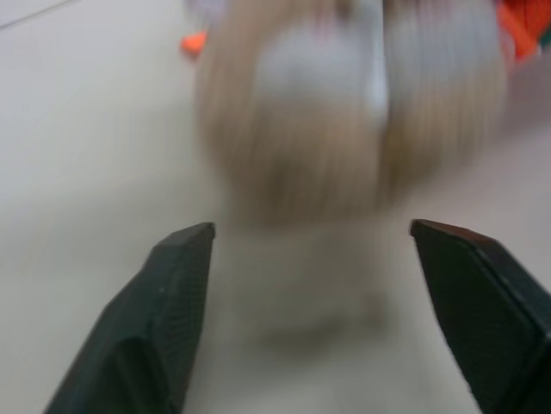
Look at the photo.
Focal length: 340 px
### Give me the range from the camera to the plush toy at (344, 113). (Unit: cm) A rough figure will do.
8 centimeters

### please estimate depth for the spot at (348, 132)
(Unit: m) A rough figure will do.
0.08 meters

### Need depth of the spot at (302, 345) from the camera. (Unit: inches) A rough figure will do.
4 inches

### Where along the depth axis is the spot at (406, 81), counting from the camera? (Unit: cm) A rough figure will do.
8 centimeters

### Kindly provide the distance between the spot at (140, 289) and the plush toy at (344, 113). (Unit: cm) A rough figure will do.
6 centimeters

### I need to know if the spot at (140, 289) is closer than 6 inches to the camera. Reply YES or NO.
YES

